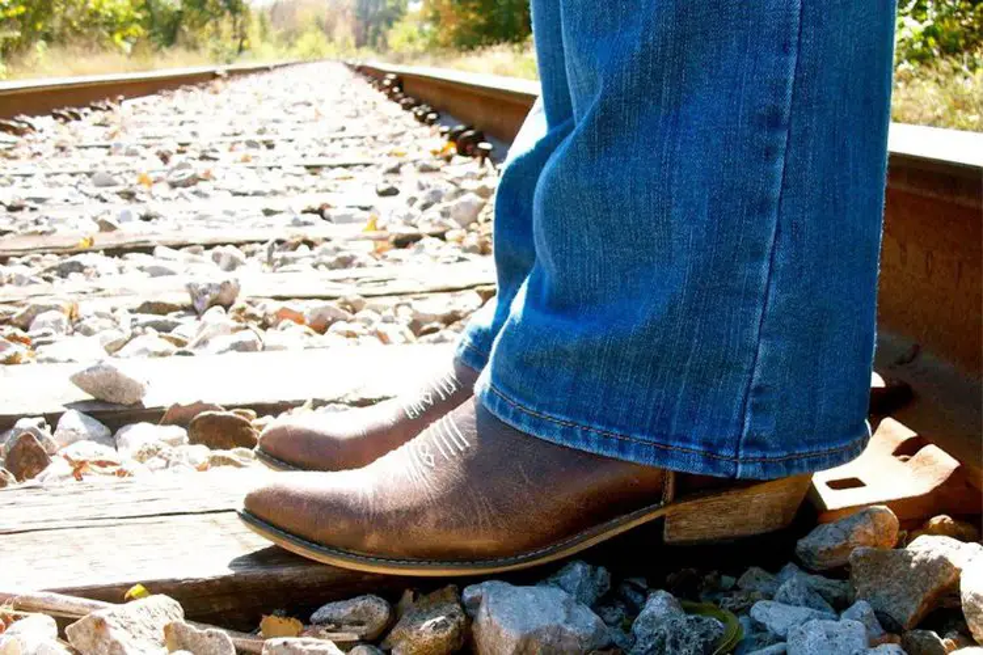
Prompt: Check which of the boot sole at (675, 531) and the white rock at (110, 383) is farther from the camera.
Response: The white rock

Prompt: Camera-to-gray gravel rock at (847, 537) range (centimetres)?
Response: ~83.8 centimeters

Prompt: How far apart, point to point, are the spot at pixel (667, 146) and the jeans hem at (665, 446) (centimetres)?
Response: ~14.5 centimeters

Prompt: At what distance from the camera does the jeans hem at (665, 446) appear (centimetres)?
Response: ~79.0 centimeters

